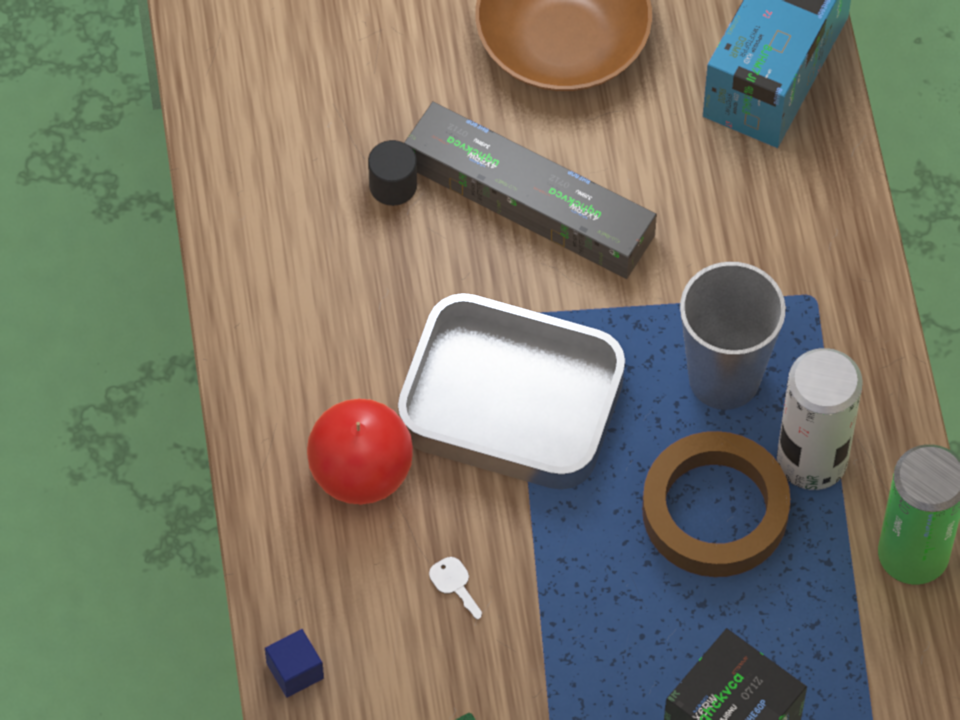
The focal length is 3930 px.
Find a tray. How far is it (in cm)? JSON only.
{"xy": [512, 391], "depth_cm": 296.2}
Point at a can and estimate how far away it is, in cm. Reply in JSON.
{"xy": [819, 418], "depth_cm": 281.8}
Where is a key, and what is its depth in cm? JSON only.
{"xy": [454, 582], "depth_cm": 289.0}
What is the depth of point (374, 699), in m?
2.851
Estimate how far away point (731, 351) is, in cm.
285.4
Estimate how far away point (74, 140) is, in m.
3.775
